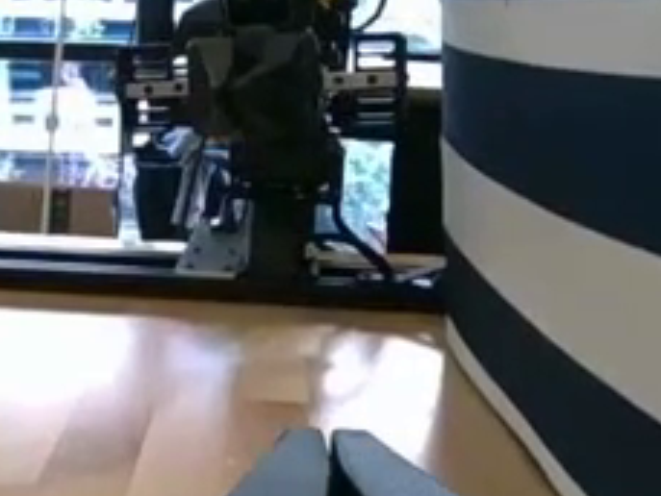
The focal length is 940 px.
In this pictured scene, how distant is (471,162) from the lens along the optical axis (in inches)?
23.17

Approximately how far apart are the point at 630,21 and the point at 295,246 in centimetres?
42.1

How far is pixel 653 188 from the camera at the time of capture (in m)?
0.380

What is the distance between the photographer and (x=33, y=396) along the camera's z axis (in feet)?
1.853

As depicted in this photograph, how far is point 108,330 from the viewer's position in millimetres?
688

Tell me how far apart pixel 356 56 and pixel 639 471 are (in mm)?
313

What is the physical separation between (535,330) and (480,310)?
0.101 m

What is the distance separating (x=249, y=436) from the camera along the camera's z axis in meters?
0.540

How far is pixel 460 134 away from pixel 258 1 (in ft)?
0.498

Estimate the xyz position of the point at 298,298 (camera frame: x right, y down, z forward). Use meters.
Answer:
(-0.028, 0.042, 0.771)

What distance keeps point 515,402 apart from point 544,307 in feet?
0.280

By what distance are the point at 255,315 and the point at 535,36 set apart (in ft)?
1.163

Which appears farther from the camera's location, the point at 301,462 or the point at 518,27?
the point at 518,27

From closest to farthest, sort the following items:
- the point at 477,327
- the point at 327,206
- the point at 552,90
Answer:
the point at 552,90, the point at 477,327, the point at 327,206

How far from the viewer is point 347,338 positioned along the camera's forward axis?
2.327 feet

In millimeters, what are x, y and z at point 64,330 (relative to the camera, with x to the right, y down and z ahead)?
(-200, 61, 681)

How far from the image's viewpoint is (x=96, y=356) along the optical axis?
2.085ft

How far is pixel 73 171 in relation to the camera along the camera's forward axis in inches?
132.15

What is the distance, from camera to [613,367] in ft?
1.403

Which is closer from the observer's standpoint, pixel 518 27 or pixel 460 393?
pixel 518 27

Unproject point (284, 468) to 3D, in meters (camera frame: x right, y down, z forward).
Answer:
(-0.005, 0.021, 0.090)

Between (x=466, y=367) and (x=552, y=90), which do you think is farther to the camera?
(x=466, y=367)

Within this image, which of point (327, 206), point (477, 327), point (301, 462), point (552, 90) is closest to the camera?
point (301, 462)
